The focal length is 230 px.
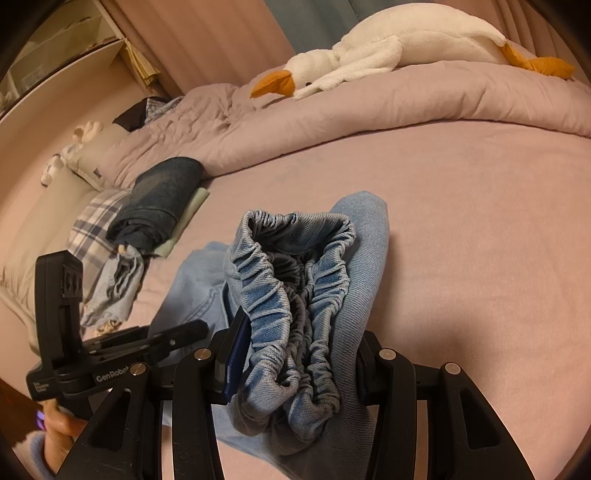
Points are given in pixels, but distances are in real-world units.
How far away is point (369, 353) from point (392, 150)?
0.279 metres

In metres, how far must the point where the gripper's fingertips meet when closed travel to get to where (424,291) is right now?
0.095

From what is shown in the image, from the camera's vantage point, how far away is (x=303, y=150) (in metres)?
0.387

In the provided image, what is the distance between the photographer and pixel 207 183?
1.607 feet

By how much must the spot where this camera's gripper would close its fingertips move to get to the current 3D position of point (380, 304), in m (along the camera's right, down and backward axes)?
(0.061, 0.006, -0.030)

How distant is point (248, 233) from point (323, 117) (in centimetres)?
34.1

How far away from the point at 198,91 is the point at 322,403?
4.303 feet

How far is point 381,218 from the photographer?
129mm

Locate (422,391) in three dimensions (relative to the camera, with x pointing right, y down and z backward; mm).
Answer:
(45, 51, -61)

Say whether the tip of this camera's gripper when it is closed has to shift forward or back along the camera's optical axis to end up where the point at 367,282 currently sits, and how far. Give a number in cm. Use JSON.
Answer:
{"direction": "back", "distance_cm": 2.5}

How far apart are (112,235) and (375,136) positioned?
20.67 inches

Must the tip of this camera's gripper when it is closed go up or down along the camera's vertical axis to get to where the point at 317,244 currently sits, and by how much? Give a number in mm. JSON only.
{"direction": "up", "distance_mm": 38}

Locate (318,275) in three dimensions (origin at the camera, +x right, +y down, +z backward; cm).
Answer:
(1.0, 1.3, -11.0)

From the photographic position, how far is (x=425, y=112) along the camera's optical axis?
0.844ft

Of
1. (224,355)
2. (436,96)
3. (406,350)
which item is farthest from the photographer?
(436,96)

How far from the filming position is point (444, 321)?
127 millimetres

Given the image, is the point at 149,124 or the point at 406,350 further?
the point at 149,124

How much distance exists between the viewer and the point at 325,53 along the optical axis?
1.534 feet

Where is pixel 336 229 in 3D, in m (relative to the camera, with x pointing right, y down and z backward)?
(0.020, -0.009, -0.115)

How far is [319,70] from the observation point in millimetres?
484

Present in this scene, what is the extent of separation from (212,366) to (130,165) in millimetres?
786

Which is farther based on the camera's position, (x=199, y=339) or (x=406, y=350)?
(x=199, y=339)

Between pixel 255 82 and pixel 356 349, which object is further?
pixel 255 82

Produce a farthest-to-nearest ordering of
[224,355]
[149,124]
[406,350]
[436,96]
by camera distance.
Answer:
[149,124], [436,96], [406,350], [224,355]

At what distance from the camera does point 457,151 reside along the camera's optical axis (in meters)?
0.216

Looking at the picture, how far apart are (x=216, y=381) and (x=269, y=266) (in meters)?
0.051

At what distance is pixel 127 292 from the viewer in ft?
1.045
